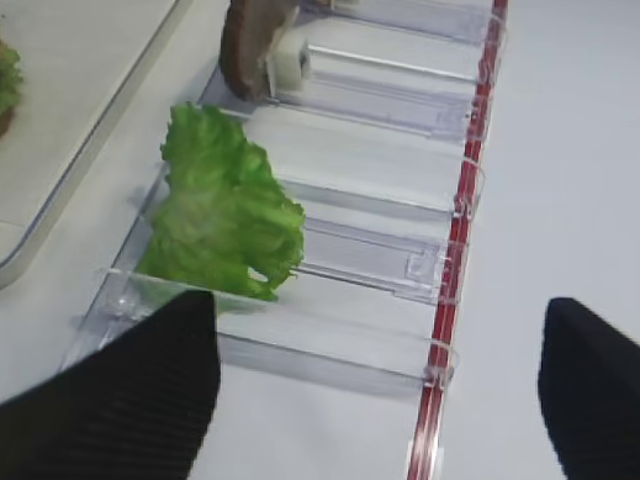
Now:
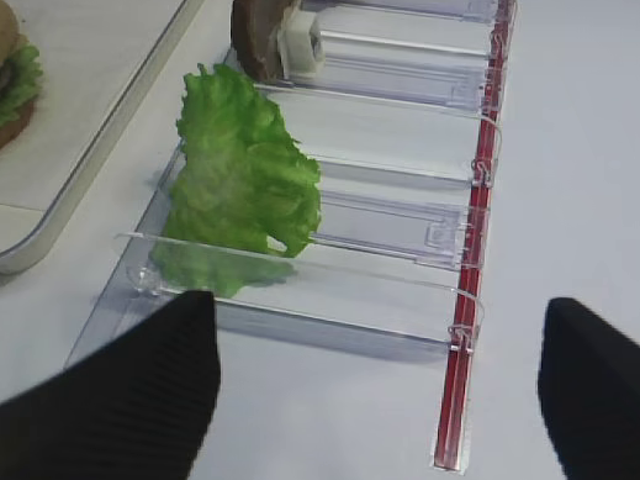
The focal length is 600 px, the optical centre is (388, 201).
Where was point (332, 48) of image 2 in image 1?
[320, 66]
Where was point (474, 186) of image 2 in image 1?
[454, 218]
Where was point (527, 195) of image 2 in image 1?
[505, 230]
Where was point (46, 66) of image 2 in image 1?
[26, 69]
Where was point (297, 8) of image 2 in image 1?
[288, 29]
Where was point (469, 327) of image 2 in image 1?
[443, 367]
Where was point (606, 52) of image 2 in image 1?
[590, 83]
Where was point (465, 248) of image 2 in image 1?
[443, 283]
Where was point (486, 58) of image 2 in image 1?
[474, 84]
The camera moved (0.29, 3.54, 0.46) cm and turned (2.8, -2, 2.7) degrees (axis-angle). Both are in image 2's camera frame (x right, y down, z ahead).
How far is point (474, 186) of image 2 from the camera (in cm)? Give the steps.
Same point in image 1: (454, 218)
Lens distortion: small
Without the rotation = (454, 218) rotated by (-2.8, 2, -2.7) degrees = (477, 244)
Parallax in y = 244 − 186 = 58 px
Pixels from centre = 244 − 201 = 43 px
Depth = (focal length × move down − pixels from centre × move ahead) ÷ parallax = (600 × 3.54 − 43 × 0.46) ÷ 58 = (2124 − 19.78) ÷ 58 = 2104.22 ÷ 58 = 36.3 cm
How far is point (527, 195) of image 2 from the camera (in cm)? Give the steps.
Same point in image 1: (505, 230)
Lens distortion: small
Without the rotation = (505, 230) rotated by (-2.8, 2, -2.7) degrees = (529, 254)
Parallax in y = 254 − 195 = 59 px
Pixels from centre = 254 − 201 = 53 px
Depth = (focal length × move down − pixels from centre × move ahead) ÷ parallax = (600 × 3.54 − 53 × 0.46) ÷ 59 = (2124 − 24.38) ÷ 59 = 2099.62 ÷ 59 = 35.6 cm
